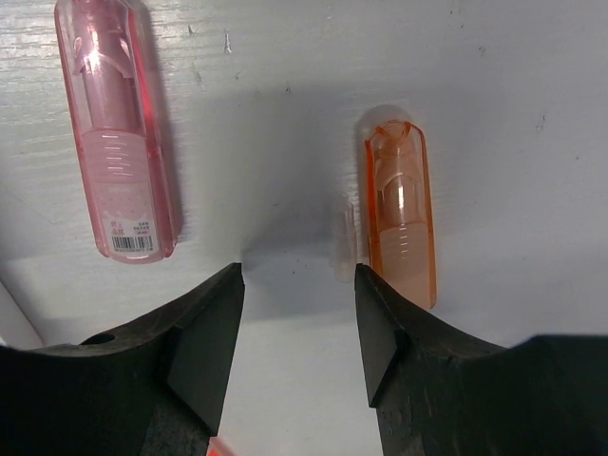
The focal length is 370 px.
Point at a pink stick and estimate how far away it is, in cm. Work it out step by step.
Position in the image: (119, 133)
Opposite edges: (74, 137), (166, 120)
Apparent span = sqrt((166 - 74)**2 + (137 - 120)**2) = 94 px
Real span ~ 2.8 cm
Distance = focal length * real span / apparent span = 370 * 2.8 / 94 = 11.0 cm
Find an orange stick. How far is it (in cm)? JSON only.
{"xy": [402, 204], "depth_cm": 13.5}
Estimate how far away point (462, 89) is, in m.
0.128
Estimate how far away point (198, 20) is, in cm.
10.9
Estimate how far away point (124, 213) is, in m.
0.124
